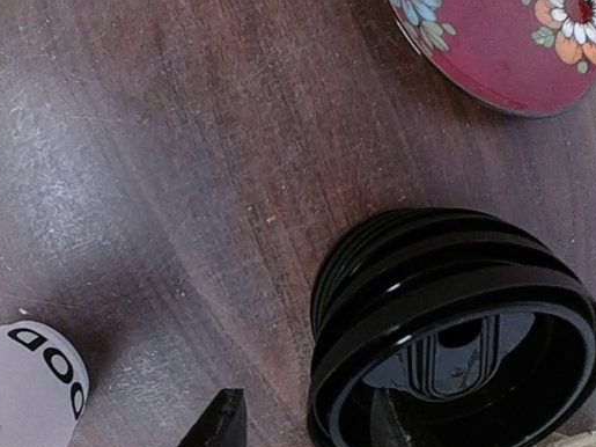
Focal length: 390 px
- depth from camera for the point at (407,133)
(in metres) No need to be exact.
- The point at (407,133) sits about 0.18 metres away.
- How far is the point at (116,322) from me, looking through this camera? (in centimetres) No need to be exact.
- The camera is 18 centimetres from the point at (116,322).
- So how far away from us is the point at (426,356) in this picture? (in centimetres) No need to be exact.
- About 10 centimetres.
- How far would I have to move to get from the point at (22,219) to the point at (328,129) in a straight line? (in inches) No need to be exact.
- Estimated: 6 inches.
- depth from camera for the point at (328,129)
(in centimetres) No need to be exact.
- Around 18 centimetres.
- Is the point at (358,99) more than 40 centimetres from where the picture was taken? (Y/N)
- N
